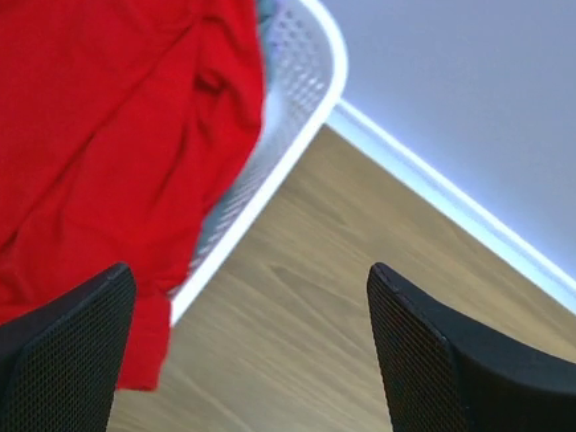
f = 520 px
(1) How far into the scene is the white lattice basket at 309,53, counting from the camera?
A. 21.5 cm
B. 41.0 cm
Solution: B. 41.0 cm
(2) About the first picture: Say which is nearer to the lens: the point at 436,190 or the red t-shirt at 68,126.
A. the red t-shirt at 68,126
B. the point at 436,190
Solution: A. the red t-shirt at 68,126
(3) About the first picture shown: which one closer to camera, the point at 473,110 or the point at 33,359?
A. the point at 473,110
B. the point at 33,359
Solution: B. the point at 33,359
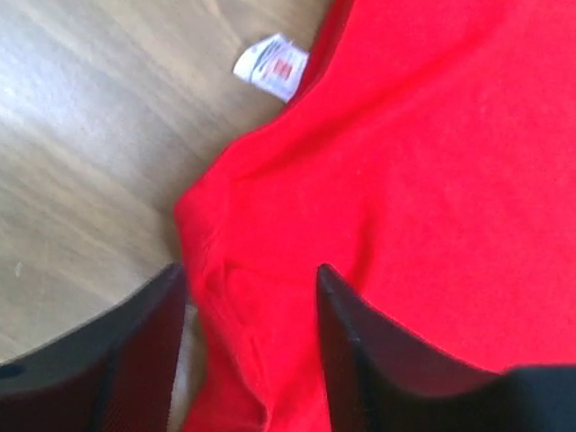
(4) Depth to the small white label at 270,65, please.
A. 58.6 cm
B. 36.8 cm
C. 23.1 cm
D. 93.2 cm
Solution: C. 23.1 cm
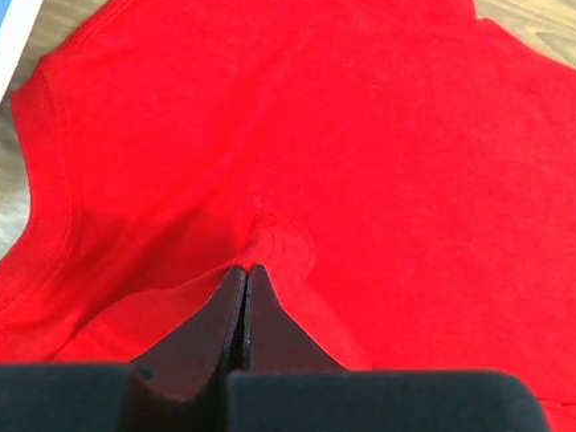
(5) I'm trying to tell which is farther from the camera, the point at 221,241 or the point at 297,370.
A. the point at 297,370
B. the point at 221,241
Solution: B. the point at 221,241
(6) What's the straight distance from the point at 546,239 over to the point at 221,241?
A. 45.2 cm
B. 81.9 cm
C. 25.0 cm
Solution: C. 25.0 cm
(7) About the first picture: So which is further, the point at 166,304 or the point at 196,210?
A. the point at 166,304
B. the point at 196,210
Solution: B. the point at 196,210
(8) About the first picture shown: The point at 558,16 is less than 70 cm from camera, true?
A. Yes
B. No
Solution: A. Yes
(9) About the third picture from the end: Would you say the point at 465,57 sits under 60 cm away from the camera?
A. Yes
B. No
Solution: A. Yes
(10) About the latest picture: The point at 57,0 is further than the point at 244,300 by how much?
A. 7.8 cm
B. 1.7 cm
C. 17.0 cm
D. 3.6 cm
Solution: C. 17.0 cm
